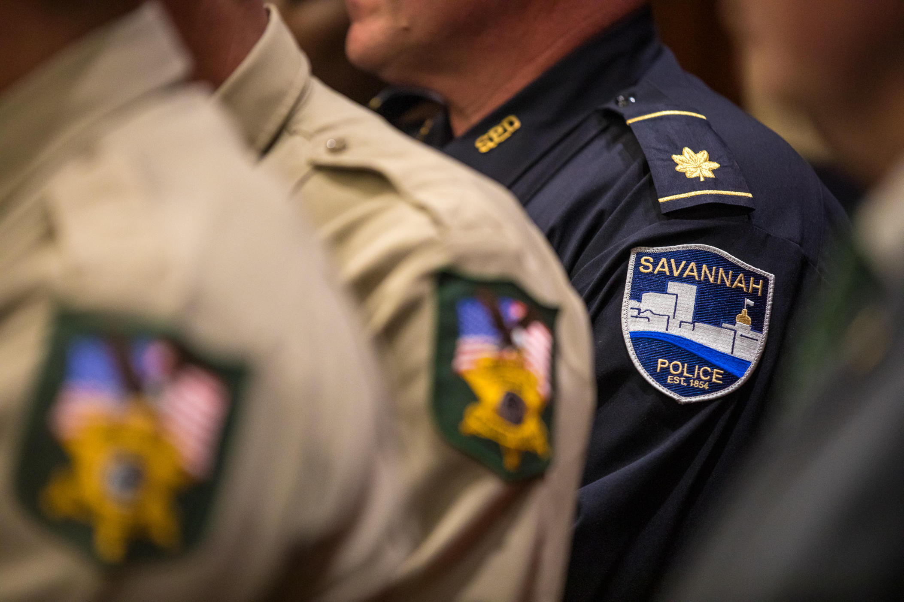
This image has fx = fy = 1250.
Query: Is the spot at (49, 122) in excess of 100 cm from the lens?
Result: no
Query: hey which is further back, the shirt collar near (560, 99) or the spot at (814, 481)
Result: the shirt collar near (560, 99)
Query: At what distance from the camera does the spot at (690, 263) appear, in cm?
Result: 62.5 cm
